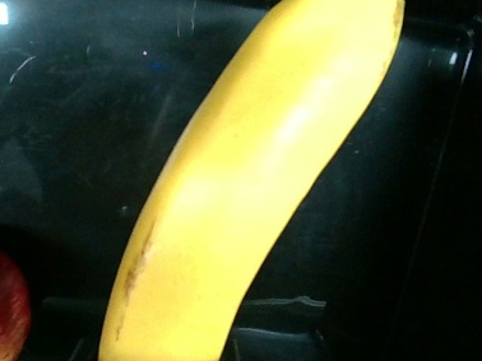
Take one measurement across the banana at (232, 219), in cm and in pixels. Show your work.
Real size ≈ 3.4 cm
Edges: (154, 184), (276, 239)
Apparent size = √((276 - 154)² + (239 - 184)²) = 134 px
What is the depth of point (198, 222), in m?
0.120
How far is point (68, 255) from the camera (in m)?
0.250
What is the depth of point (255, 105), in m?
0.116
